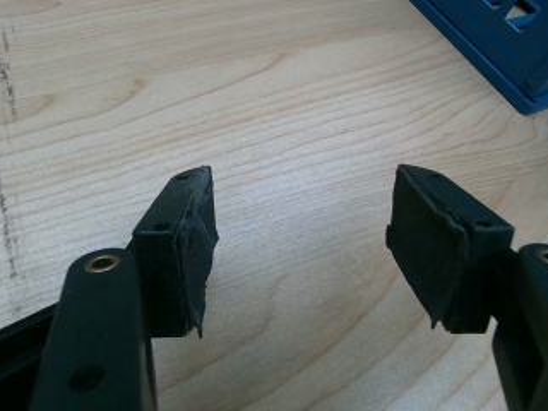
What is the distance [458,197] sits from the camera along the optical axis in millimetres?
80

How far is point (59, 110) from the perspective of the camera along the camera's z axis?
0.139m

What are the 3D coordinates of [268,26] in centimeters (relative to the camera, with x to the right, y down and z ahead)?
(-0.3, -8.9, 18.4)

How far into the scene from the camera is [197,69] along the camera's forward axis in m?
0.161

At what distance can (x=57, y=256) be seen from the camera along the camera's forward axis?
0.370 feet

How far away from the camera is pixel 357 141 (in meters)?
0.155

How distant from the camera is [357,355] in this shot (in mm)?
112

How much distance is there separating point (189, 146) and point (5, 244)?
2.58 inches

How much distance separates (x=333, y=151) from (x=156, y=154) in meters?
0.068

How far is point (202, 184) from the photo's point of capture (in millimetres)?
95

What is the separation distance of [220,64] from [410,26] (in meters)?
0.113

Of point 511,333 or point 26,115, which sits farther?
point 26,115

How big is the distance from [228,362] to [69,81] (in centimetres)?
12.3

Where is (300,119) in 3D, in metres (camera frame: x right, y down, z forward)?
(0.011, -0.036, 0.156)

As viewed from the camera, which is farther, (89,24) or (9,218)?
(89,24)

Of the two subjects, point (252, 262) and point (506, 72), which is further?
point (506, 72)

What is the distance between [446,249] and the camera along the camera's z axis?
0.074 meters
